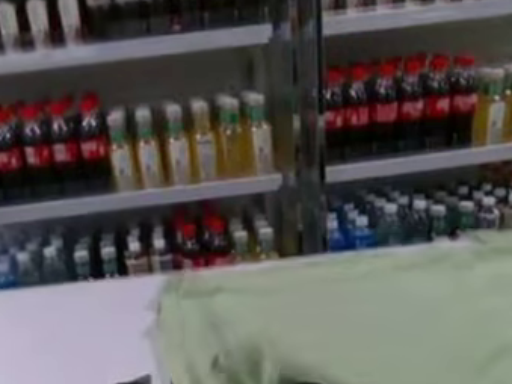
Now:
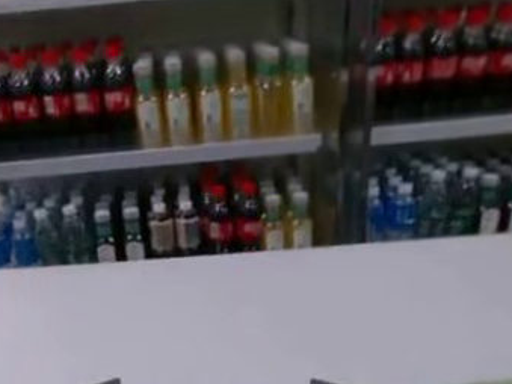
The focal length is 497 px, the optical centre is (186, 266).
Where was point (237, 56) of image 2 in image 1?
[201, 107]
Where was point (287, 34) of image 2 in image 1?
[248, 87]
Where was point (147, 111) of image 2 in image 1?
[120, 158]
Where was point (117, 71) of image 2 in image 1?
[92, 123]
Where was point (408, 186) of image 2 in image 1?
[364, 219]
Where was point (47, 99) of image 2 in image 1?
[28, 150]
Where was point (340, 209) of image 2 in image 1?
[304, 243]
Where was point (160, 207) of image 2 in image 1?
[136, 246]
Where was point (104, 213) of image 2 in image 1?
[84, 254]
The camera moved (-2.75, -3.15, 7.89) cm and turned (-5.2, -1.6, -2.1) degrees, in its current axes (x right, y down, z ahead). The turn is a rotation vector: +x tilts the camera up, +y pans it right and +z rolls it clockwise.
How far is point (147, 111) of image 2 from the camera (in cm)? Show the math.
Same point in image 1: (120, 158)
Lens distortion: small
With the camera's turn undone = (120, 158) rotated by (5.2, 1.6, 2.1) degrees = (138, 108)
Disparity in x = 138 - 147 = -9 px, too small to triangulate
Estimated depth ≈ 116.6 cm
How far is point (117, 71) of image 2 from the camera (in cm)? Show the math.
Same point in image 1: (92, 123)
Lens distortion: small
With the camera's turn undone = (92, 123) rotated by (5.2, 1.6, 2.1) degrees = (110, 70)
Disparity in x = 110 - 117 = -7 px, too small to triangulate
Estimated depth ≈ 113.8 cm
